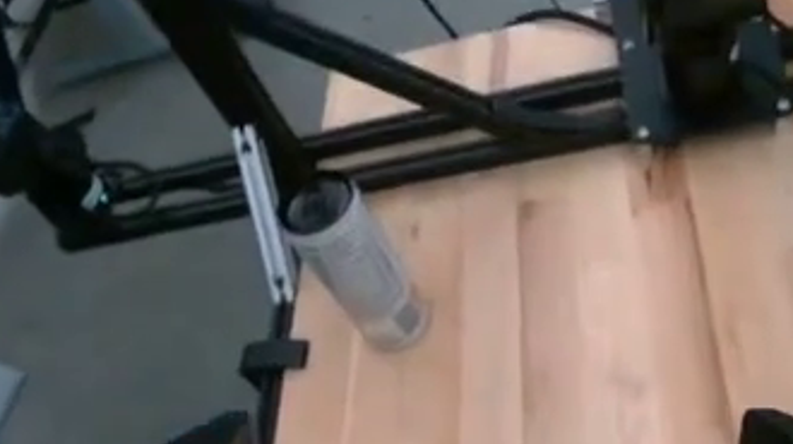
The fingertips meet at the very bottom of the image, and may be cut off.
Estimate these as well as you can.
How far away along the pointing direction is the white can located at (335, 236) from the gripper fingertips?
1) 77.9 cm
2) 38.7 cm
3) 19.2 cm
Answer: 2
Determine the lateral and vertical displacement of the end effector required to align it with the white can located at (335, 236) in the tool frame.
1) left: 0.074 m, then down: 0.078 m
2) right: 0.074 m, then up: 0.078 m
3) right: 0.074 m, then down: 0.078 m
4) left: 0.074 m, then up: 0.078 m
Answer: 1
